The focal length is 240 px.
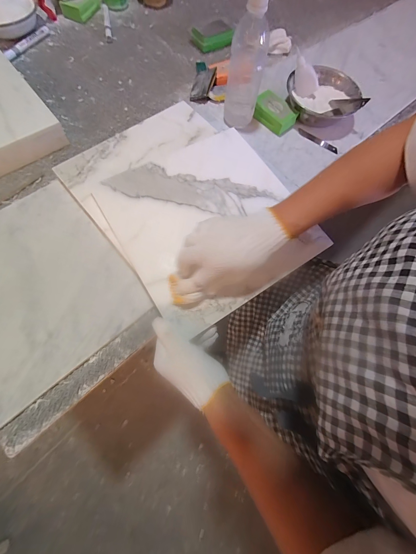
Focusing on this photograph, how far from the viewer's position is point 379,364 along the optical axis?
165mm

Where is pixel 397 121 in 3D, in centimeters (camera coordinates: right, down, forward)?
(47.2, -39.1, 54.8)

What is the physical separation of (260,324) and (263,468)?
0.922 ft

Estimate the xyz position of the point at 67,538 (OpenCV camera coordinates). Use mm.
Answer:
(-484, 899, 899)

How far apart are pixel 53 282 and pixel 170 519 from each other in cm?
99.8

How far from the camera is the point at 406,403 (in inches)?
5.73

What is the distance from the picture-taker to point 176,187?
0.404 meters

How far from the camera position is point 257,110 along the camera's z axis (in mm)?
482

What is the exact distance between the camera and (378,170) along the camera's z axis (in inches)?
10.84

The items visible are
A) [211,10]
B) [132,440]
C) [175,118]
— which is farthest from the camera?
[132,440]

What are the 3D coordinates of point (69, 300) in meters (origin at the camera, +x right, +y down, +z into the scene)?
(-0.214, 0.032, 0.374)

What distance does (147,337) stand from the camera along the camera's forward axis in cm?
37.8

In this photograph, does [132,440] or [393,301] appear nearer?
[393,301]

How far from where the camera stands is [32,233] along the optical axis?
1.311 feet

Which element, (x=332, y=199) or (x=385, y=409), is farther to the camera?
(x=332, y=199)

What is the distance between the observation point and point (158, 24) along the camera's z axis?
60.3cm

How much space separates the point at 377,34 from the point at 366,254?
2.831ft

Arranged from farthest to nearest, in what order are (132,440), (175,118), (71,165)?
(132,440) > (175,118) > (71,165)

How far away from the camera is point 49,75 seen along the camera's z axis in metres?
0.520

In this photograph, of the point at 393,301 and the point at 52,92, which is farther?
the point at 52,92

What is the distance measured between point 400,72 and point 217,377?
856 mm

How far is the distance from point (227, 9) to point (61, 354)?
1.010m

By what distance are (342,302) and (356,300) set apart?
0.017 m
